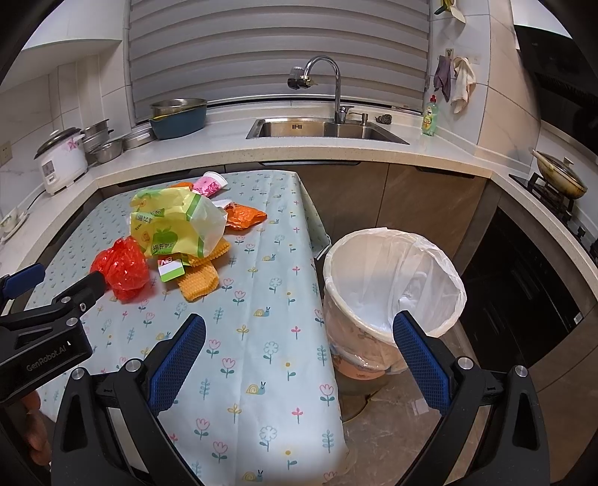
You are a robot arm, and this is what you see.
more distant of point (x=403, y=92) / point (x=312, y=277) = point (x=403, y=92)
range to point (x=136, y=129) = 0.910 m
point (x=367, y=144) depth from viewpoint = 0.642 m
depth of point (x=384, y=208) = 0.775 m
